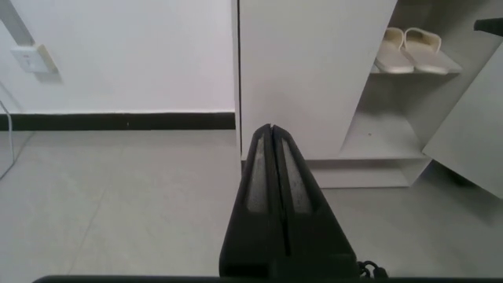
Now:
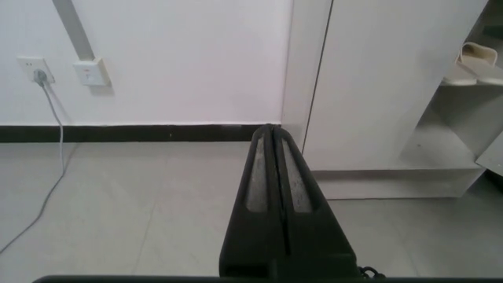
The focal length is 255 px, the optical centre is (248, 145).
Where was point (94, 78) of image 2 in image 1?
[36, 64]
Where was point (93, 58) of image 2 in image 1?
[32, 43]
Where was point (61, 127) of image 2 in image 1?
[9, 116]
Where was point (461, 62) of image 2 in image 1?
[405, 49]
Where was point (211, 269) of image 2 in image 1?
[148, 257]
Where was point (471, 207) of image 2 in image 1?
[423, 196]
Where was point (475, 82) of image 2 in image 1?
[412, 70]
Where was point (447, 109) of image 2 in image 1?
[402, 98]
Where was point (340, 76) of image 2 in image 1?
[262, 62]
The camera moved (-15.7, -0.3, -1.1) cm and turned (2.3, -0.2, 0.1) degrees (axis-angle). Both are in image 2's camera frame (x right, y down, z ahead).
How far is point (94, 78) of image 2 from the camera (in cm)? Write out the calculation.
Same point in image 1: (36, 64)
Lens distortion: small
Without the rotation = (36, 64) rotated by (-2.3, 0.2, -0.1) degrees = (40, 76)
Shift in x = 40 - 94 = -54 px
Pixels from centre = 40 - 248 = -208 px
Depth = (focal length · move right - pixels from centre · move ahead) / shift = (255 · (-15.7) - (-208) · (-1.1)) / (-54) = (-4003.5 - 228.8) / (-54) = -4232.3 / (-54) = 78.4 cm
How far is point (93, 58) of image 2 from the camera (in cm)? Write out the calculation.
Same point in image 1: (32, 43)
Lens distortion: small
Without the rotation = (32, 43) rotated by (-2.3, 0.2, -0.1) degrees = (37, 55)
Shift in x = 37 - 93 = -56 px
Pixels from centre = 37 - 248 = -211 px
Depth = (focal length · move right - pixels from centre · move ahead) / shift = (255 · (-15.7) - (-211) · (-1.1)) / (-56) = (-4003.5 - 232.1) / (-56) = -4235.6 / (-56) = 75.6 cm
